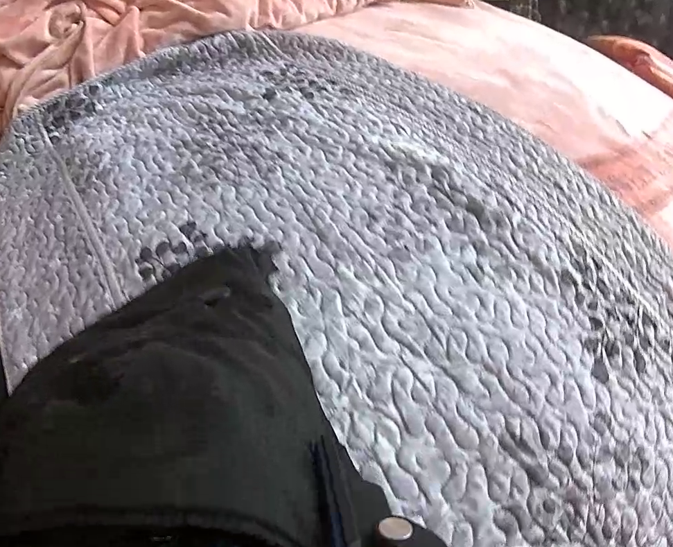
Query: Would you say the surface at 154,6 or the surface at 563,371 is farther from the camera? Use a full sentence.
Result: Between the surface at 154,6 and the surface at 563,371, the greater distance from the camera belongs to the surface at 154,6.
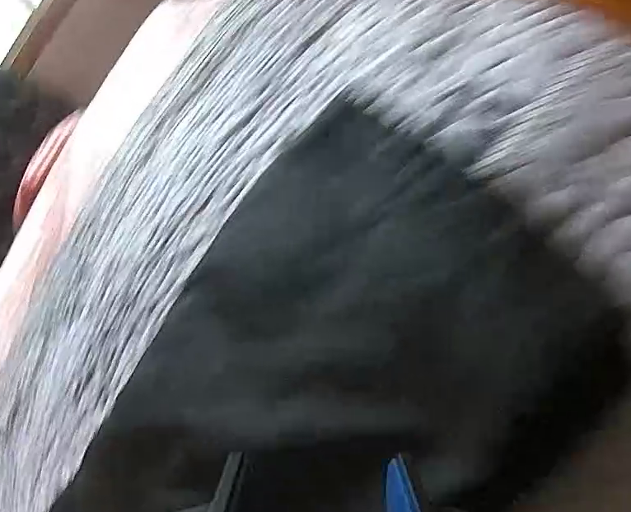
Query: Would you say the surface at 557,6 or the surface at 85,356 is farther from the camera? Use a full sentence.
Result: Between the surface at 557,6 and the surface at 85,356, the greater distance from the camera belongs to the surface at 85,356.
